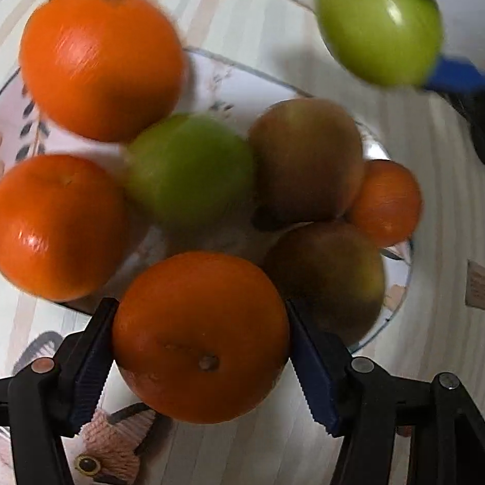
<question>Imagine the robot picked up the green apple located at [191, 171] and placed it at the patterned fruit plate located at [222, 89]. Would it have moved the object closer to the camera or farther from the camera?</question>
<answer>farther</answer>
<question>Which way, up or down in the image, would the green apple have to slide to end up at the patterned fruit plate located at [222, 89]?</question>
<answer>up</answer>
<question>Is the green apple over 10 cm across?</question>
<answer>No.</answer>
